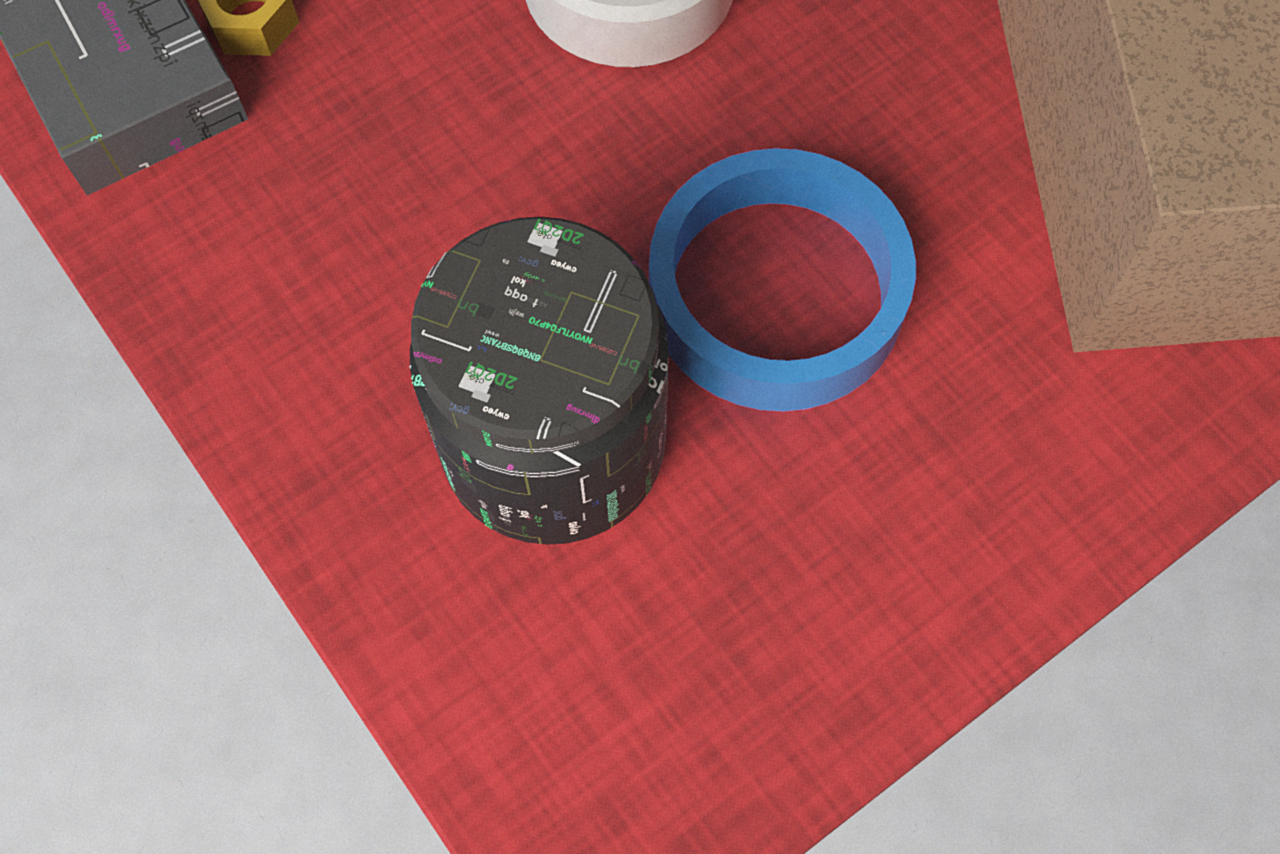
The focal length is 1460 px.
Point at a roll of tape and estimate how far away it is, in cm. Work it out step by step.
Position in the image: (813, 193)
Edge pixels: (782, 149), (782, 410)
Apparent span = 410 - 149 = 261 px
Actual span ≈ 9.6 cm
Depth = focal length * actual span / apparent span = 1460 * 9.6 / 261 = 53.7 cm
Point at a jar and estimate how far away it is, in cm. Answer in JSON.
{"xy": [542, 378], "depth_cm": 41.5}
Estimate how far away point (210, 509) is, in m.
1.413
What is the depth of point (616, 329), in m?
0.421
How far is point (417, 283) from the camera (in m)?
0.534
